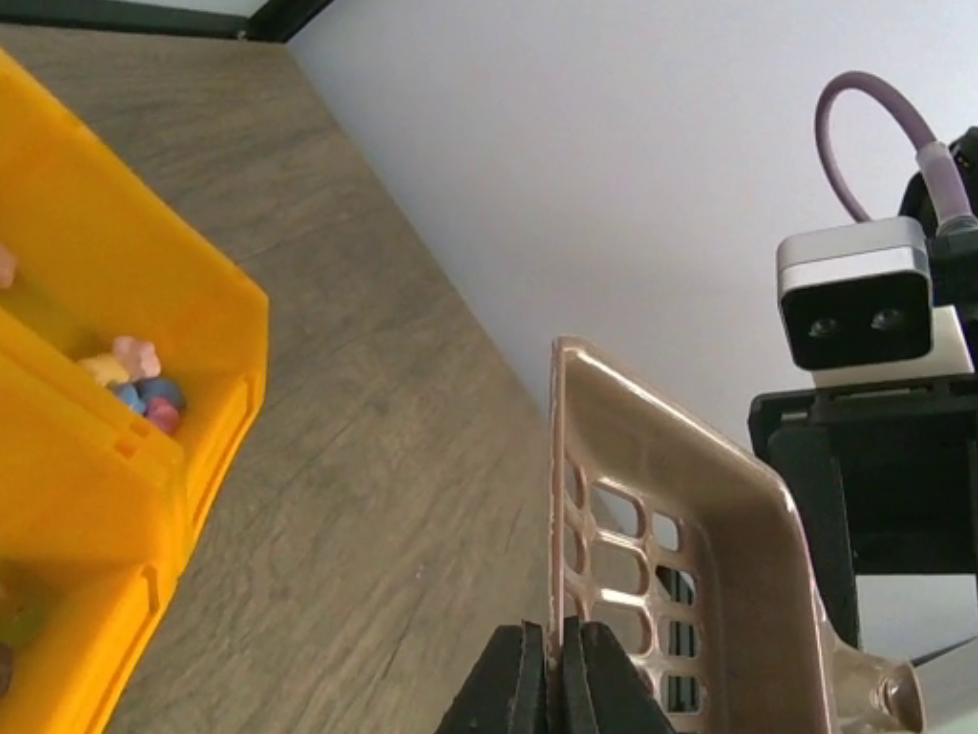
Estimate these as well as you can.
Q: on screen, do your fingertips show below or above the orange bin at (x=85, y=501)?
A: below
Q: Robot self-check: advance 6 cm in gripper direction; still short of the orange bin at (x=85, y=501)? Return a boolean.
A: true
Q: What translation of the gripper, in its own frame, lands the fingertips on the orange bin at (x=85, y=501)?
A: 15.9 cm left, 6.8 cm down and 14.2 cm forward
